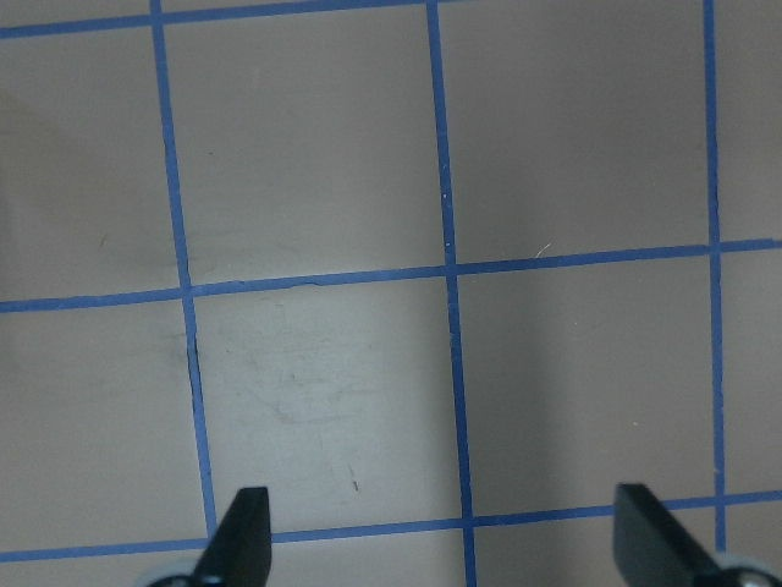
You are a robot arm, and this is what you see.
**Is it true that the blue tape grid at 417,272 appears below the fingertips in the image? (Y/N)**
N

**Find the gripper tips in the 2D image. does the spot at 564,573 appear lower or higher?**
lower

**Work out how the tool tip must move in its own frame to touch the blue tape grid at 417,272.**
0.8cm to the right; 4.1cm up; 36.1cm forward

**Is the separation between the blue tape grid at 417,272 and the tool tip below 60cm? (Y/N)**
Y

